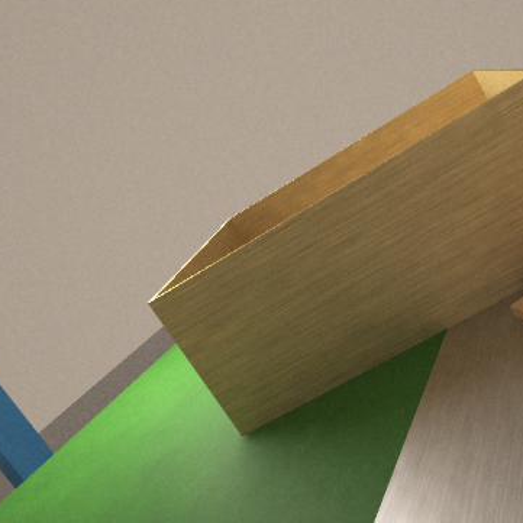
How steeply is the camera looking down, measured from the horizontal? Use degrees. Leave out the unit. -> 9
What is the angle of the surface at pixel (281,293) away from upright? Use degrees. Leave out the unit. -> 0
